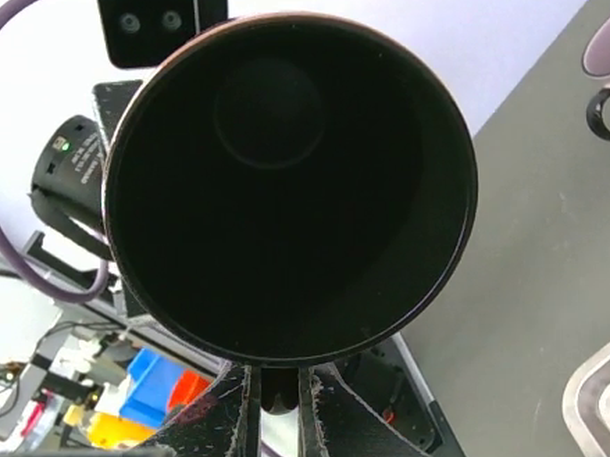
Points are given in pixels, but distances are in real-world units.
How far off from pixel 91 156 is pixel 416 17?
0.54 m

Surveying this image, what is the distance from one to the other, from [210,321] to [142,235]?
0.02 meters

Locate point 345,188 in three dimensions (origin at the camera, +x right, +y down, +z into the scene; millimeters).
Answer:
(10, -10, 143)

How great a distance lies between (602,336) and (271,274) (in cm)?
36.1

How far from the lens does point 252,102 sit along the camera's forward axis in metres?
0.15

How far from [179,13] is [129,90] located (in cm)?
4.6

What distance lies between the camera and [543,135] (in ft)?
2.01

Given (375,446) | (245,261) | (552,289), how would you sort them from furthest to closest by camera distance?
(552,289)
(245,261)
(375,446)

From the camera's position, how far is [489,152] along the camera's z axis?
0.69 meters

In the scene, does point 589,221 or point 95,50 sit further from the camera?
point 95,50

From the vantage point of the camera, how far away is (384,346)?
0.62 meters

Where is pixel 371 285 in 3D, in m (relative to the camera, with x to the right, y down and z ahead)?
(0.015, 0.013, 0.119)

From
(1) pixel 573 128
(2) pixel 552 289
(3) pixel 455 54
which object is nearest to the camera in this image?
(2) pixel 552 289

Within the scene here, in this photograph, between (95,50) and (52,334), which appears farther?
(52,334)

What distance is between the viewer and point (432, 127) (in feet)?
0.35

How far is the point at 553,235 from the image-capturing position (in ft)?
1.66

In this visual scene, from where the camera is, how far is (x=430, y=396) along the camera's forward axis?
1.697ft

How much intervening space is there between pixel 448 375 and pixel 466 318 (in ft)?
0.20

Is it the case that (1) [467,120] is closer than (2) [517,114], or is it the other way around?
(2) [517,114]

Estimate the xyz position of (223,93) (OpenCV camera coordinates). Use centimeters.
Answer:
(-2.2, -3.6, 14.8)

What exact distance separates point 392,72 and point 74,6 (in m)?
0.67

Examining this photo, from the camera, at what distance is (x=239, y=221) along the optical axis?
0.14m

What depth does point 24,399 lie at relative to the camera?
744mm
